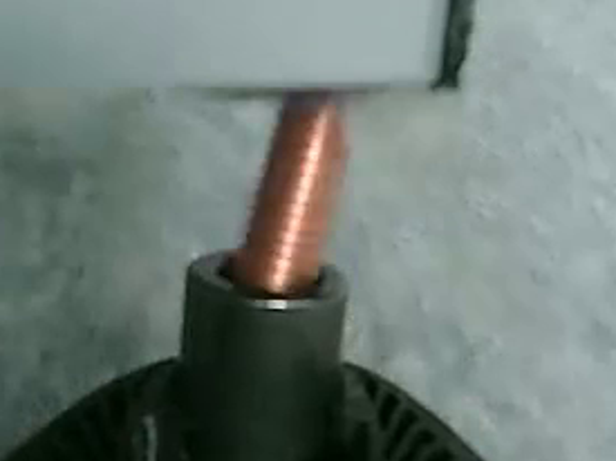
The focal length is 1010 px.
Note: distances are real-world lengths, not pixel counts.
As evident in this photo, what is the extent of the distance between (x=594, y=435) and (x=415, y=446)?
158 mm

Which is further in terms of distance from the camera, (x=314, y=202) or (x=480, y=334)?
(x=480, y=334)

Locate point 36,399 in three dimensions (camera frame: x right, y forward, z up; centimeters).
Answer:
(-5.8, 21.9, -3.6)

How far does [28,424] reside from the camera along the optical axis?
0.703ft

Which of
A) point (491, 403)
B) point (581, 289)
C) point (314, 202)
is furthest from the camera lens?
point (581, 289)

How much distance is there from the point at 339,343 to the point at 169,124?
181 mm

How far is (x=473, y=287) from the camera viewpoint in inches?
10.94

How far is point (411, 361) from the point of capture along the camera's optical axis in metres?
0.253

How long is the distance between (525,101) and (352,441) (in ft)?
0.822

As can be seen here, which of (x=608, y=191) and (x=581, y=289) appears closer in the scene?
(x=581, y=289)

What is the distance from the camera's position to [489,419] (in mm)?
249

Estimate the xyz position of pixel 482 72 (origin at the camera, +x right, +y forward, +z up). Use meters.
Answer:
(0.061, 0.351, 0.055)

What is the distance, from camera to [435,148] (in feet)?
1.032

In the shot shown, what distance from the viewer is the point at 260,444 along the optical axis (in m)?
0.113

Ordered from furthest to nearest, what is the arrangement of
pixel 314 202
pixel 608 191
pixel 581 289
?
pixel 608 191 > pixel 581 289 > pixel 314 202

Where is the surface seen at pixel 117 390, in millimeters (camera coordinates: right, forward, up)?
(-22, 117, -18)

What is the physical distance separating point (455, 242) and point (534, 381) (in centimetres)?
4.7

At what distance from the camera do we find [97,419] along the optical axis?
0.112 meters

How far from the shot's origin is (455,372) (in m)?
0.255

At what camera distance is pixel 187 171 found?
0.277m

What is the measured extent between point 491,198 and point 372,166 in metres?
0.038

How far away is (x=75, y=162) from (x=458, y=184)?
0.114m

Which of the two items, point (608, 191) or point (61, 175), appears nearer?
point (61, 175)
